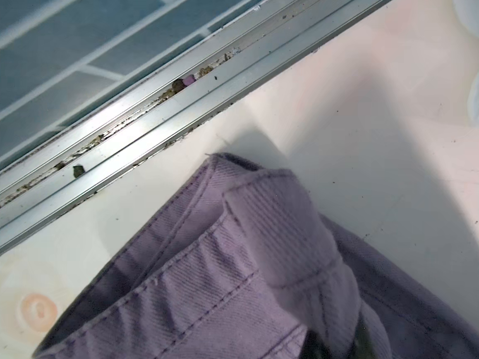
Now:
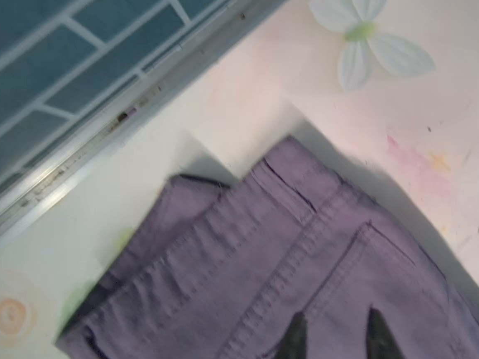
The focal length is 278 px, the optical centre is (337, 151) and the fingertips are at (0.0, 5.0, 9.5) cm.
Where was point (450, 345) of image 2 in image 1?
out of view
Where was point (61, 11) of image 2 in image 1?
out of view
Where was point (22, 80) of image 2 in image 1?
[66, 38]
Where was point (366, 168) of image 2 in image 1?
[474, 229]
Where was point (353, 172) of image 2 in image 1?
[457, 230]
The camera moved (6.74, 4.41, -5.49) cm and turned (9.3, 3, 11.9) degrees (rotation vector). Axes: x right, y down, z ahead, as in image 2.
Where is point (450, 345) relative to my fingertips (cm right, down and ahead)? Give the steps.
Match in image 1: out of view, so can't triangulate
Estimated depth ≈ 22.6 cm
Right of the camera ≈ 9.2 cm
Down from the camera ≈ 14.8 cm
Offset = (right, down, depth) - fingertips = (9.2, 14.8, 22.6) - (0.0, 5.0, 9.5) = (9.2, 9.8, 13.1) cm
If I closed now, would that point be between the fingertips? no
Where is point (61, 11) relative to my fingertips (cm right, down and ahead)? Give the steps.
Match in image 1: out of view, so can't triangulate
Estimated depth ≈ 17.4 cm
Right of the camera ≈ -17.3 cm
Down from the camera ≈ -8.3 cm
Offset = (right, down, depth) - fingertips = (-17.3, -8.3, 17.4) - (0.0, 5.0, 9.5) = (-17.3, -13.3, 7.9) cm
If I closed now, would that point be between the fingertips? no
